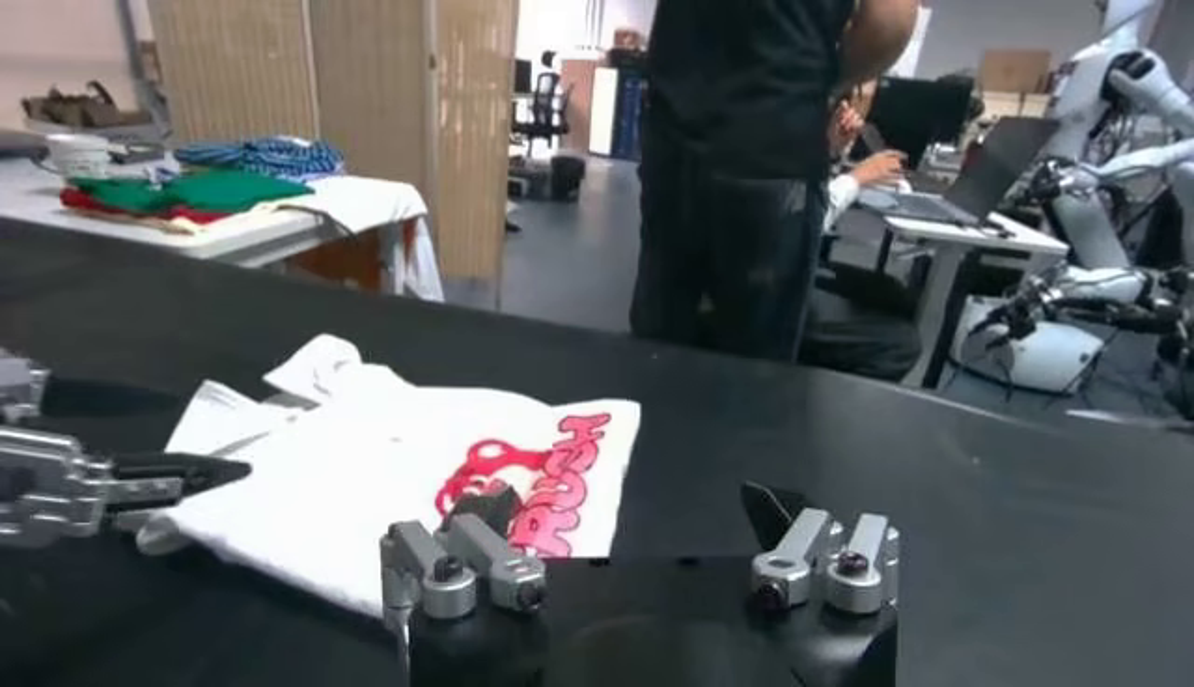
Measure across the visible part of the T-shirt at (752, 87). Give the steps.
Physical size ~ 27.5 cm
Opposite edges: (652, 84), (831, 90)
Apparent size = sqrt((831 - 652)**2 + (90 - 84)**2) = 179 px
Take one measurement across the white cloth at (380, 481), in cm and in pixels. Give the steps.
Physical size ~ 26.8 cm
Opposite edges: (173, 437), (612, 532)
Apparent size = sqrt((612 - 173)**2 + (532 - 437)**2) = 449 px
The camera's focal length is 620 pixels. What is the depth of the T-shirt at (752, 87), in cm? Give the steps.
Distance = focal length * physical size / apparent size = 620 * 27.5 / 179 = 95.3 cm
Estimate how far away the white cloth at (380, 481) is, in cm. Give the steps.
Distance = focal length * physical size / apparent size = 620 * 26.8 / 449 = 37.0 cm
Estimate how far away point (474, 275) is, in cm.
282.3
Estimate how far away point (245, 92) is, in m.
2.225
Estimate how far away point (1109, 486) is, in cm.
46.8
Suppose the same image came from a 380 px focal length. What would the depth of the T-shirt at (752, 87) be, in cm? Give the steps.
Distance = focal length * physical size / apparent size = 380 * 27.5 / 179 = 58.4 cm
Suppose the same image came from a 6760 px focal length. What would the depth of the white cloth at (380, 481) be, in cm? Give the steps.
Distance = focal length * physical size / apparent size = 6760 * 26.8 / 449 = 403.5 cm
